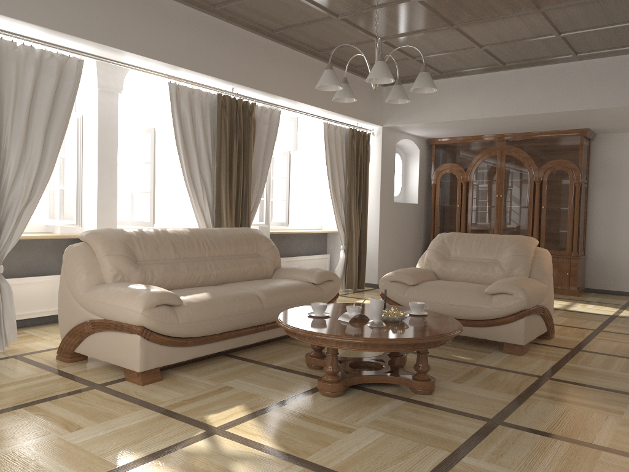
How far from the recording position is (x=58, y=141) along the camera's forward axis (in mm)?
4123

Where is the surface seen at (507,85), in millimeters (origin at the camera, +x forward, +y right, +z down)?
(6664, 2356, -1845)

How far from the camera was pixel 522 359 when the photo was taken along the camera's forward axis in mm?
4052

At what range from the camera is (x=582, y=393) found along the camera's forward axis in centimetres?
330

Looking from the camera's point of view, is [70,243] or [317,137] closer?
[70,243]

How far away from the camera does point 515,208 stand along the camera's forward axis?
804 centimetres

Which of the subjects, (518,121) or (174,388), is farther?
(518,121)

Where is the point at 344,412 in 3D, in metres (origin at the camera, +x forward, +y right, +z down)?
(2.88, 0.16, 0.93)

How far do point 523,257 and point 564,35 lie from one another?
239cm

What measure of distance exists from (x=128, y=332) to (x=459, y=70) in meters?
5.39

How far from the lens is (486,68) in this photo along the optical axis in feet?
22.0

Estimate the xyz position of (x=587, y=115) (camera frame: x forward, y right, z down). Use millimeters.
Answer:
(6520, 3268, -1437)

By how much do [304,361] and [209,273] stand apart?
1.10m

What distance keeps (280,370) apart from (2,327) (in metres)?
2.00

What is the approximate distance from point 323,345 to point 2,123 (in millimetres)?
2757

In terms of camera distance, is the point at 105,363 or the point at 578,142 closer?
the point at 105,363

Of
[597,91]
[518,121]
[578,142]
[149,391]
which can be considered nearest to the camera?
[149,391]

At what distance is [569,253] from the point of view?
760 cm

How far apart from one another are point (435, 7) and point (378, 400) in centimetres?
352

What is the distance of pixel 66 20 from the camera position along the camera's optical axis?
3961 mm

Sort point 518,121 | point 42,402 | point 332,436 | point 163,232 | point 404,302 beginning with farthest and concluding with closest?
point 518,121 > point 404,302 > point 163,232 > point 42,402 > point 332,436

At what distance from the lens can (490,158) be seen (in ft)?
27.0

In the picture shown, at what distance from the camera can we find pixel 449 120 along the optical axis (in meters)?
7.11
